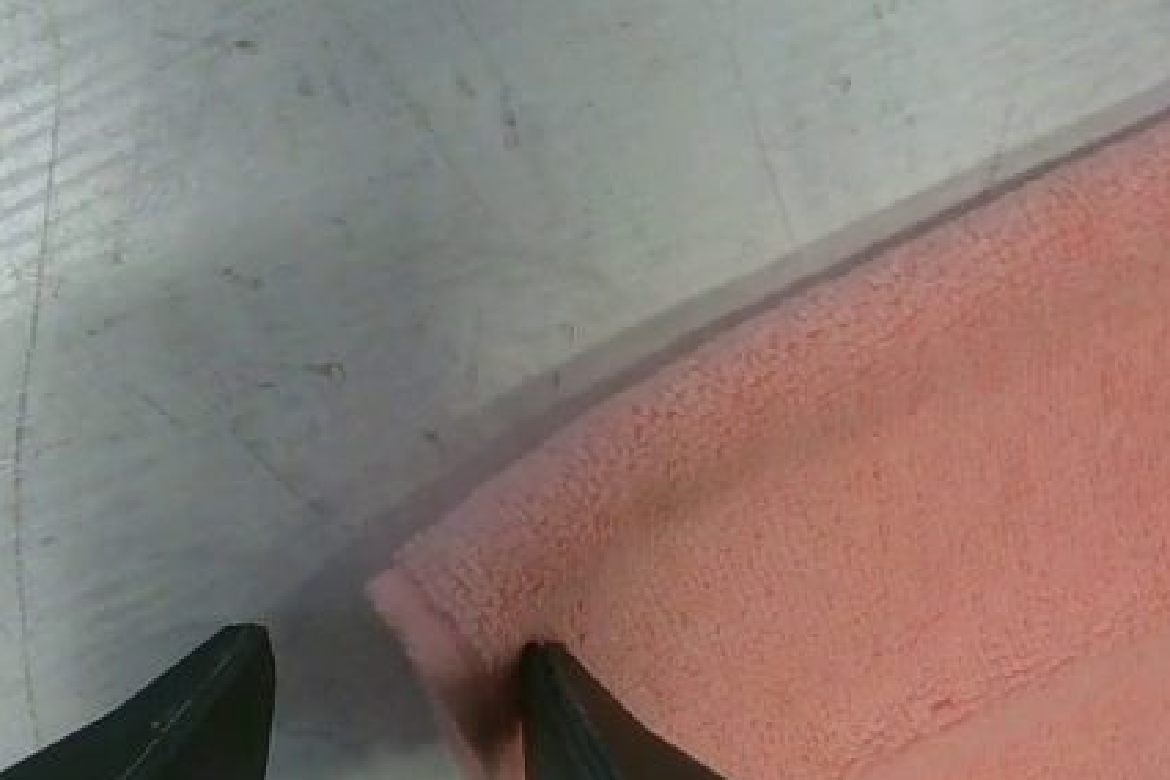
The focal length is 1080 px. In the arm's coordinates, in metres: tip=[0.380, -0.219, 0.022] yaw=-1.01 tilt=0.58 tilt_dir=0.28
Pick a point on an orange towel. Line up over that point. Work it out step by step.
Orange towel: pixel (943, 553)
Where the gripper would land: (387, 647)
Error right in the picture ~ 0.084 m
Error up in the picture ~ 0.010 m
Picture right, in the arm's axes = (cos(yaw), sin(yaw)) = (cos(-1.01), sin(-1.01)) = (0.532, -0.847)
Picture up, in the arm's axes = (-sin(yaw), cos(yaw)) = (0.847, 0.532)
Move = error right * picture right + error up * picture up = 0.084 * (0.532, -0.847) + 0.010 * (0.847, 0.532) = (0.053, -0.066) m
Goal = tip + move = (0.380, -0.219) + (0.053, -0.066) = (0.433, -0.285) m
Distance to move = sqrt(0.053**2 + (-0.066)**2) = 0.085 m
Lined up to begin with (within 0.02 m)? 0.085 >= 0.02, so no
